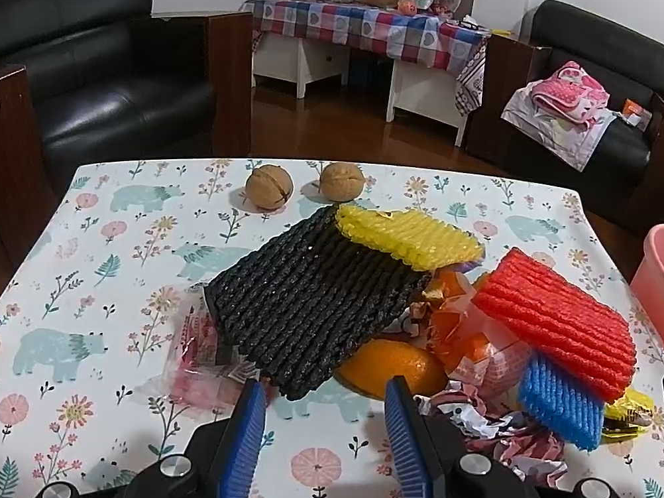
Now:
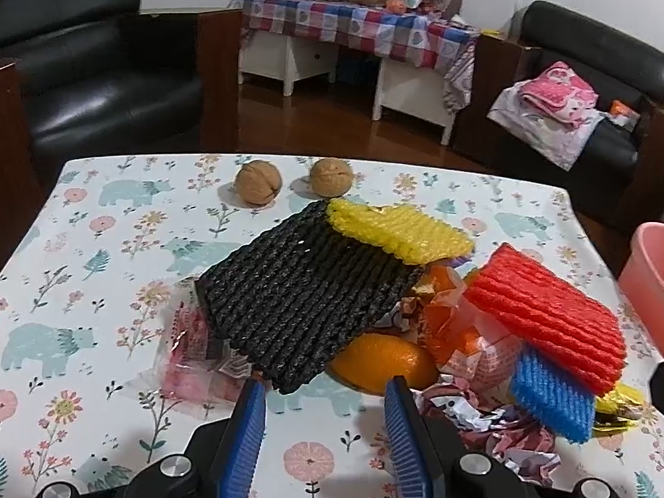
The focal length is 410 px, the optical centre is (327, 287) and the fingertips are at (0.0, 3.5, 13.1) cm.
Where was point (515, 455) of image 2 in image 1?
[522, 462]
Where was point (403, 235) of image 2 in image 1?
[412, 240]
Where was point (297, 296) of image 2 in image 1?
[305, 303]
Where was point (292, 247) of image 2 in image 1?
[301, 253]
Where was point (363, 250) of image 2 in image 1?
[372, 256]
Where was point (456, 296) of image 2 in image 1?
[464, 302]
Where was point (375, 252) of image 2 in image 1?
[383, 258]
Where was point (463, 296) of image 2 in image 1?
[472, 302]
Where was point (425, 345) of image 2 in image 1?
[434, 352]
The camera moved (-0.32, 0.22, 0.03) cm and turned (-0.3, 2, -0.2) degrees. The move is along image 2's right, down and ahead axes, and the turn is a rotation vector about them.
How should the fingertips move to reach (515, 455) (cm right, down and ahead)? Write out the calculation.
In image 1: (522, 462)
Lens distortion: too large to triangulate
Depth by eye ≈ 15.3 cm
Right of the camera ≈ 8.2 cm
Down from the camera ≈ 7.3 cm
Offset = (right, down, depth) - fingertips = (8.2, 7.3, 15.3) - (0.0, 3.5, 13.1) = (8.2, 3.8, 2.2) cm
Between the fingers? no
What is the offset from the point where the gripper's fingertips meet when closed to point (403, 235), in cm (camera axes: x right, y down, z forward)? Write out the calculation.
In image 1: (412, 240)
Lens distortion: small
Without the rotation = (412, 240) rotated by (0.3, -2, 0.2) degrees = (397, 238)
Disparity in x = 397 - 403 = -6 px, too small to triangulate
Depth by eye ≈ 18.6 cm
Right of the camera = (x - centre x) · depth / focal length = (403 - 327) · 18.6 / 410 = 3.4 cm
Down from the camera = (y - centre y) · depth / focal length = (235 - 287) · 18.6 / 410 = -2.4 cm
Offset = (right, down, depth) - fingertips = (3.4, -2.4, 18.6) - (0.0, 3.5, 13.1) = (3.4, -5.9, 5.5) cm
Between the fingers? no
